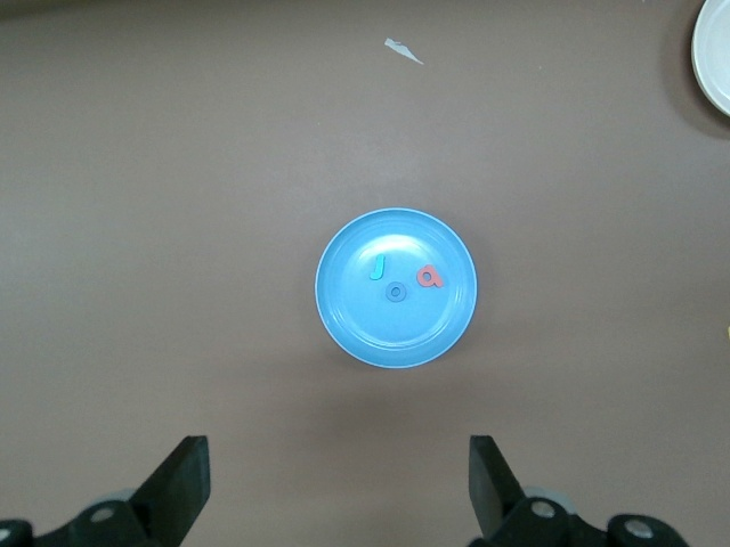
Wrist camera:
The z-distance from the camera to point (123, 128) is 0.56 meters.
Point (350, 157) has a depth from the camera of 0.55 meters.
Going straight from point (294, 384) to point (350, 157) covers 0.30 meters.
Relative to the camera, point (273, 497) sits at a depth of 0.58 meters.
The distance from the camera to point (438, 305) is 0.55 meters.
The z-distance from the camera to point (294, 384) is 0.57 meters.
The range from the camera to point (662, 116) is 0.54 meters.
